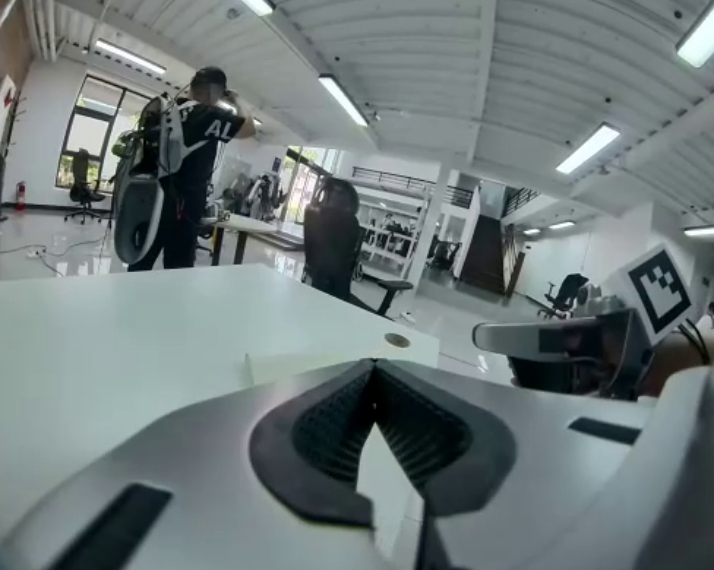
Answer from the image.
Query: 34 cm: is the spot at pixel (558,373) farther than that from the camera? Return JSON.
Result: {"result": false}
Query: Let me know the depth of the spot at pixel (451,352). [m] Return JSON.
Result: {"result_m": 2.234}
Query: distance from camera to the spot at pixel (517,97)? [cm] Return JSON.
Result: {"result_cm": 147.2}
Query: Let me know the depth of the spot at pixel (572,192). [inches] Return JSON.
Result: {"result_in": 102.6}
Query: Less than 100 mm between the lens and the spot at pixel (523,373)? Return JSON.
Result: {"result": false}
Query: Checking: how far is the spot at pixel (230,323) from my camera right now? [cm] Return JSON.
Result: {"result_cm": 35.4}
